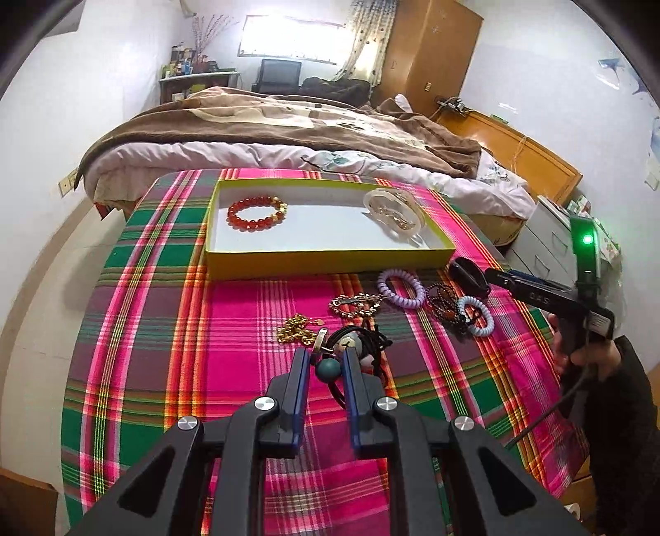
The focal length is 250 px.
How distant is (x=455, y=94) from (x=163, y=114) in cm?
234.3

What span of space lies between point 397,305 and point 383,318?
2.3 cm

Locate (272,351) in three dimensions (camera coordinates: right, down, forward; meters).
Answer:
(-0.041, 0.048, 0.185)

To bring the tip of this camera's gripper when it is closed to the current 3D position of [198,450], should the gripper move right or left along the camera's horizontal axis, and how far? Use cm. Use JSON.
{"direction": "left", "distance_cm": 3.6}

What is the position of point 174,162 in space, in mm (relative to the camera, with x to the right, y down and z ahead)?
(-410, -339, 531)

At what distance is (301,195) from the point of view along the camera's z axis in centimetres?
33.3

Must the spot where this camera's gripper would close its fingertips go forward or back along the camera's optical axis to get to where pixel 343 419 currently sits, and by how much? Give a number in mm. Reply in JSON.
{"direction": "forward", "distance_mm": 29}

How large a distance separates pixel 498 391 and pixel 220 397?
9.72 inches

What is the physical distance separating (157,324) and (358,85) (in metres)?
2.722

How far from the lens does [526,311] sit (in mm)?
291

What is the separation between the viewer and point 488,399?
186mm

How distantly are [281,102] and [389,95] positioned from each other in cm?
129.7

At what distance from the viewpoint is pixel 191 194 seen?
30.9 centimetres

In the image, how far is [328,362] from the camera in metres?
0.112

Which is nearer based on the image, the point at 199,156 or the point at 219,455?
the point at 219,455

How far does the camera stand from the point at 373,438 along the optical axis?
2.51 inches

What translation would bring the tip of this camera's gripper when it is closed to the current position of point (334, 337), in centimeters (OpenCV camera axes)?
(0.4, -0.9, 0.3)

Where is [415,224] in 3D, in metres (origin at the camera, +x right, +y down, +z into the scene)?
(0.117, -0.085, 0.315)

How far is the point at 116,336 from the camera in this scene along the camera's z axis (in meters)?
0.154

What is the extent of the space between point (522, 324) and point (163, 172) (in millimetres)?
853

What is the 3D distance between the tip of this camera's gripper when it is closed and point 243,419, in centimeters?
7.0

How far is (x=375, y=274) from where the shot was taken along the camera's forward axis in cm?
27.0

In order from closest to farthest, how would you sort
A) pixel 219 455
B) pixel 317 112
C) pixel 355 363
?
pixel 219 455, pixel 355 363, pixel 317 112

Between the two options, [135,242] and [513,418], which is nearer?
[513,418]

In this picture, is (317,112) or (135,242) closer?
(135,242)

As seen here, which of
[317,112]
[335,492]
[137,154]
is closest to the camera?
[335,492]

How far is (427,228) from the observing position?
32.8cm
